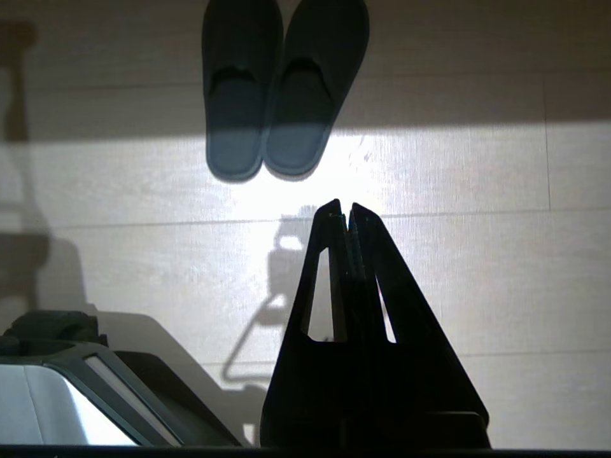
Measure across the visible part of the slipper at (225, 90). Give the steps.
Physical size: about 9.0 cm
Opposite edges: (203, 90), (268, 90)
Apparent size = 268 - 203 = 65 px
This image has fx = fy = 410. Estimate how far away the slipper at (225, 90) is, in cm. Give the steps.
Depth = focal length * physical size / apparent size = 410 * 9.0 / 65 = 56.8 cm
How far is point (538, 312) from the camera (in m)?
0.56
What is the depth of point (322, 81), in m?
0.55
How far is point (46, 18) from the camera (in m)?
0.58
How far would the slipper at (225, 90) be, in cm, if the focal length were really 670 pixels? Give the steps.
Depth = focal length * physical size / apparent size = 670 * 9.0 / 65 = 92.8 cm
